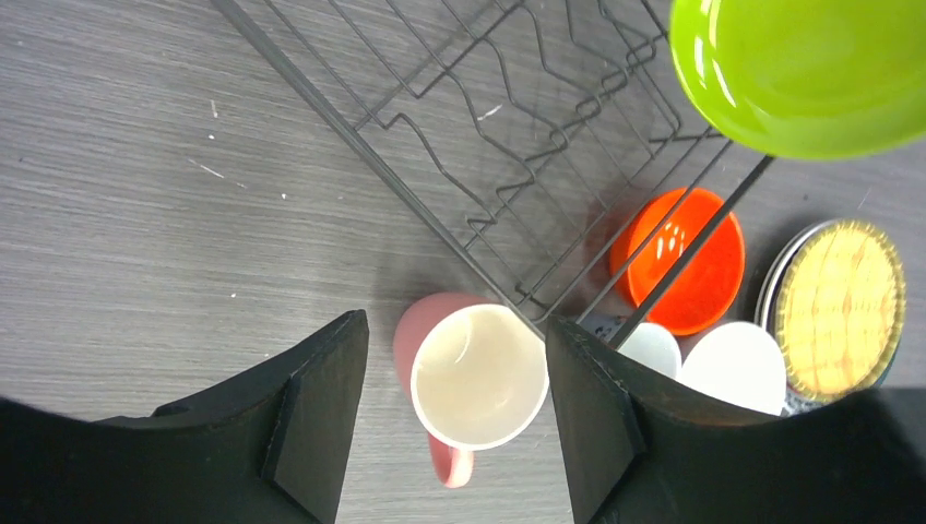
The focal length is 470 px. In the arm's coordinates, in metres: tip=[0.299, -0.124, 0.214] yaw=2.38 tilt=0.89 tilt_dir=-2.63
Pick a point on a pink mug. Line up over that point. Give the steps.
Pink mug: pixel (471, 355)
Where the gripper would land: (363, 280)
Error right in the picture ≈ 0.076 m
Error up in the picture ≈ -0.056 m
Picture right, in the arm's axes = (cos(yaw), sin(yaw)) = (cos(2.38), sin(2.38)) = (-0.724, 0.690)
Picture up, in the arm's axes = (-sin(yaw), cos(yaw)) = (-0.690, -0.724)
Move = error right * picture right + error up * picture up = 0.076 * (-0.724, 0.690) + (-0.056) * (-0.690, -0.724) = (-0.016, 0.093) m
New position = tip + move = (0.299, -0.124) + (-0.016, 0.093) = (0.283, -0.031) m
Length of the move = sqrt((-0.016)^2 + 0.093^2) = 0.094 m
Already lined up (within 0.02 m)? 0.094 >= 0.02, so no
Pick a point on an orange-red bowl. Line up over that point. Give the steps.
Orange-red bowl: pixel (692, 306)
Where the gripper would land: (363, 280)
Error right in the picture ≈ 0.254 m
Error up in the picture ≈ -0.024 m
Picture right, in the arm's axes = (cos(yaw), sin(yaw)) = (cos(2.38), sin(2.38)) = (-0.724, 0.690)
Picture up, in the arm's axes = (-sin(yaw), cos(yaw)) = (-0.690, -0.724)
Move = error right * picture right + error up * picture up = 0.254 * (-0.724, 0.690) + (-0.024) * (-0.690, -0.724) = (-0.167, 0.193) m
New position = tip + move = (0.299, -0.124) + (-0.167, 0.193) = (0.132, 0.069) m
Length of the move = sqrt((-0.167)^2 + 0.193^2) = 0.255 m
Already lined up (within 0.02 m)? 0.255 >= 0.02, so no
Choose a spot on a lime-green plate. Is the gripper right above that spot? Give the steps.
Lime-green plate: pixel (802, 70)
Where the gripper would land: (363, 280)
Error right in the picture ≈ 0.208 m
Error up in the picture ≈ 0.117 m
Picture right, in the arm's axes = (cos(yaw), sin(yaw)) = (cos(2.38), sin(2.38)) = (-0.724, 0.690)
Picture up, in the arm's axes = (-sin(yaw), cos(yaw)) = (-0.690, -0.724)
Move = error right * picture right + error up * picture up = 0.208 * (-0.724, 0.690) + 0.117 * (-0.690, -0.724) = (-0.231, 0.059) m
New position = tip + move = (0.299, -0.124) + (-0.231, 0.059) = (0.068, -0.065) m
Length of the move = sqrt((-0.231)^2 + 0.059^2) = 0.238 m
Lined up (within 0.02 m)? 0.238 >= 0.02, so no
